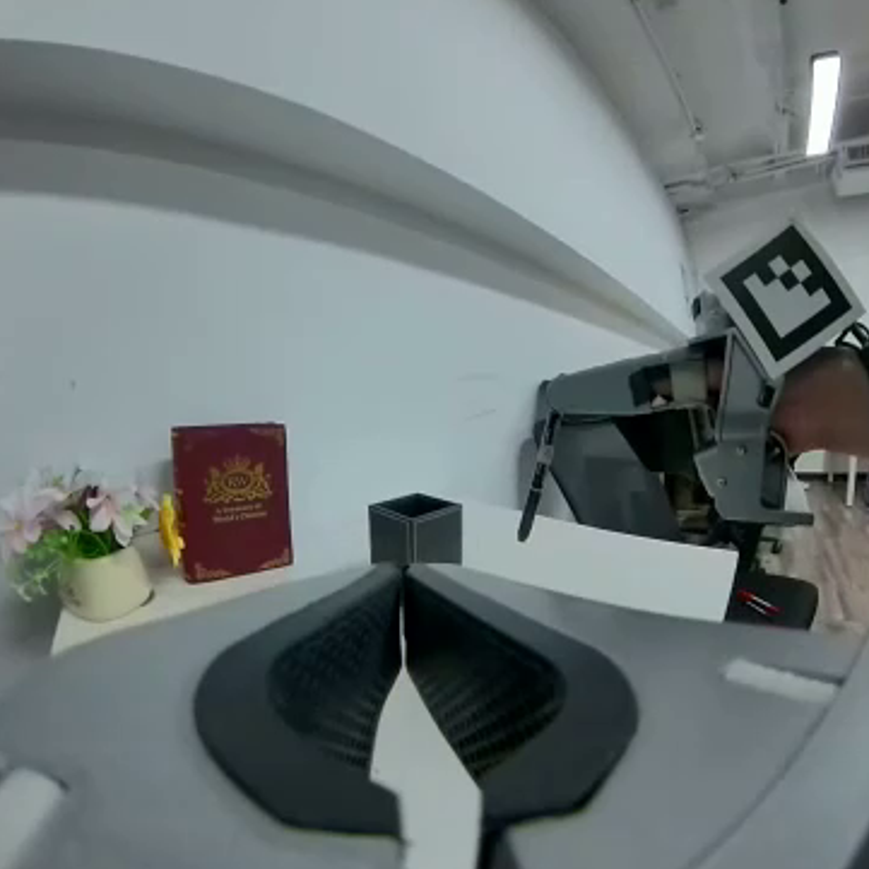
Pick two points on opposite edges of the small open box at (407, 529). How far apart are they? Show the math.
Physical size ≈ 11.4 cm
Edges: (369, 529), (460, 529)
Size in the image = 460 - 369 = 91 px
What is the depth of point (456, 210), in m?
0.865
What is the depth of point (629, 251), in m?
1.630
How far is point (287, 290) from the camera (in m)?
0.630
